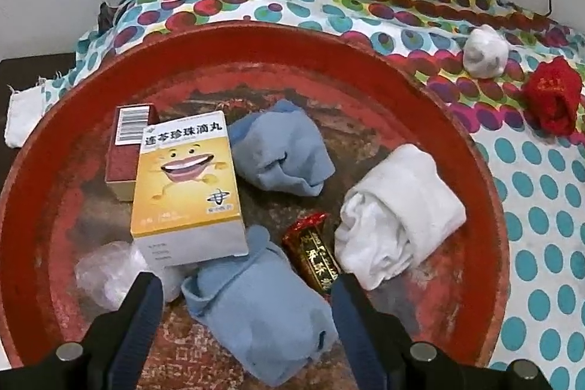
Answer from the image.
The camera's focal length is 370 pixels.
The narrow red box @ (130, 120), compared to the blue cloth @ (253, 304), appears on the left side in the image.
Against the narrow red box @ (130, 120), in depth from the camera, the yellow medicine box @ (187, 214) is closer.
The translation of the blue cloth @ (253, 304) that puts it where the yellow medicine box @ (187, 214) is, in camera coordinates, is 3.0 cm to the left, 4.5 cm up and 1.1 cm back.
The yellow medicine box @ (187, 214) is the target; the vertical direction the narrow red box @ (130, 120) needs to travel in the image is down.
